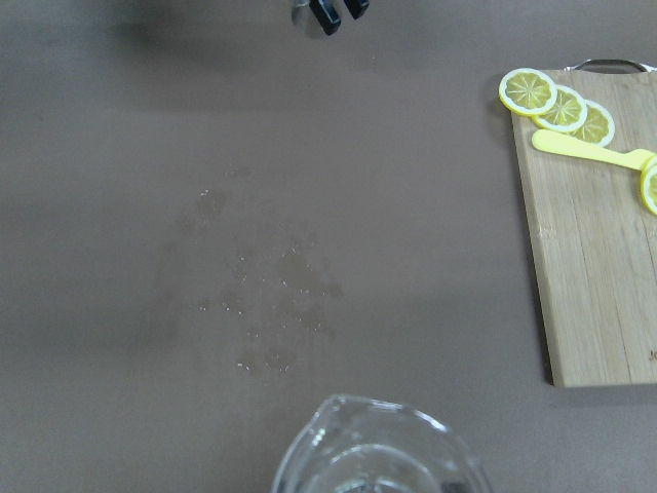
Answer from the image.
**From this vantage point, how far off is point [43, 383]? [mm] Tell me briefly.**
Measured from the camera, point [43, 383] is 412 mm away.

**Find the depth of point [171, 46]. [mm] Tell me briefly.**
From the lens, point [171, 46] is about 514 mm away.

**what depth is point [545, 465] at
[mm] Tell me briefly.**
By my estimate, point [545, 465] is 415 mm from the camera.

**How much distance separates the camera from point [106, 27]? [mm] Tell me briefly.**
The z-distance from the camera to point [106, 27] is 517 mm.

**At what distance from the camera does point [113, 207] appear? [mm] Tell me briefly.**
Looking through the camera, point [113, 207] is about 460 mm away.

